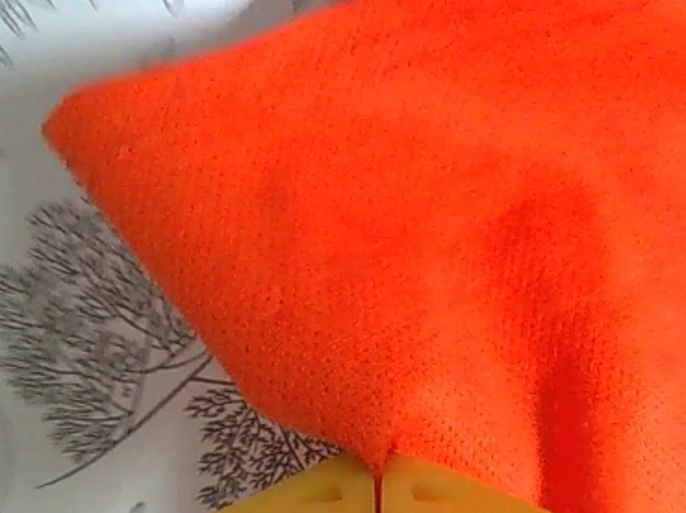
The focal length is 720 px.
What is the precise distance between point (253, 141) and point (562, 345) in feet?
0.20

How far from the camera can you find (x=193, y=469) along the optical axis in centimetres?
13.5

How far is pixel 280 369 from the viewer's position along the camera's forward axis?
0.11 meters

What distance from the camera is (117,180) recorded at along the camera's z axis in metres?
0.12

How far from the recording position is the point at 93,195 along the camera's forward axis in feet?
0.39

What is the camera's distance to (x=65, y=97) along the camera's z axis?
0.397ft

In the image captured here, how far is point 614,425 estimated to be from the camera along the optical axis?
4.66 inches

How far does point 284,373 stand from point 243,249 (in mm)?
20

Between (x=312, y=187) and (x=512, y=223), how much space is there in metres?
0.04

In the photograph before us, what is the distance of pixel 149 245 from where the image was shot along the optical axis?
115mm

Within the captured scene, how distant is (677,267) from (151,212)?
0.304ft

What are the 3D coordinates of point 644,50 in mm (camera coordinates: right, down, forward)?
(55, -38, 128)

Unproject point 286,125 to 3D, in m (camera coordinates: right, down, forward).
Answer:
(-0.009, -0.022, 0.120)

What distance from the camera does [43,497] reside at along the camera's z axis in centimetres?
13.4

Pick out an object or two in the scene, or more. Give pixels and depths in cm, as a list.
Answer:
- orange cloth (544,208): 12.7 cm
